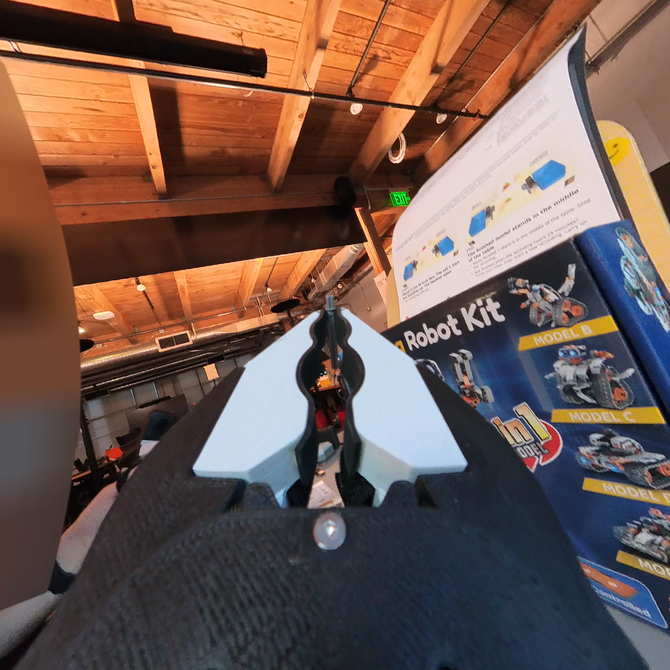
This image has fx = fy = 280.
sensor-to-pixel (527, 166) distance: 0.29 m
pixel (116, 616) camera depth: 0.04 m
the thin dark rod at (332, 337) → pixel (442, 305) length: 0.13 m
depth at the thin dark rod at (332, 337): 0.14 m
pixel (209, 590) distance to camera: 0.04 m
